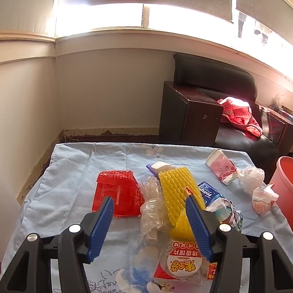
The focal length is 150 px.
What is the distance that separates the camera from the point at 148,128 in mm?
1504

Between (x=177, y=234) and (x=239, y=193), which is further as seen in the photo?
(x=239, y=193)

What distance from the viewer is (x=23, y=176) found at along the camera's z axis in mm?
768

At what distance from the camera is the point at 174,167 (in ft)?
0.860

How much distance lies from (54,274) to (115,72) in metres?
1.321

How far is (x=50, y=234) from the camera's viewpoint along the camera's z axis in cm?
17.3

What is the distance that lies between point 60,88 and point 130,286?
1470 millimetres

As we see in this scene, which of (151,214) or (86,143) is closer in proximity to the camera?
(151,214)

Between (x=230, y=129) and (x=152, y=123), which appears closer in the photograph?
(x=230, y=129)

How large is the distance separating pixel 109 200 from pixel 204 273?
12.9 centimetres

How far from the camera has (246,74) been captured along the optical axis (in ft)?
3.584

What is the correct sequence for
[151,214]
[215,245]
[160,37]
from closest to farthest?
[215,245] < [151,214] < [160,37]

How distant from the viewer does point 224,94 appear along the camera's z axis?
3.634 feet

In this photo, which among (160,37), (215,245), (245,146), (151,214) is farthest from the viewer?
(160,37)

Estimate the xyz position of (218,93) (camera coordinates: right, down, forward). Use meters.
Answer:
(0.572, -0.436, 1.090)

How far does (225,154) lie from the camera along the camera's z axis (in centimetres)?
38.5

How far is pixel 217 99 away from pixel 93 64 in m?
1.034

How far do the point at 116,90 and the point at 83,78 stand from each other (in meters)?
0.316

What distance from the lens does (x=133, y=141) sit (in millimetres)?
1417

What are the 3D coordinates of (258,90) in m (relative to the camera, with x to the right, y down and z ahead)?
(1.257, -0.673, 1.339)

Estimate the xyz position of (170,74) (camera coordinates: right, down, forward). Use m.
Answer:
(0.199, -0.624, 1.222)

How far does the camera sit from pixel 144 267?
15.3 cm

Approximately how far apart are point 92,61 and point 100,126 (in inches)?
25.02
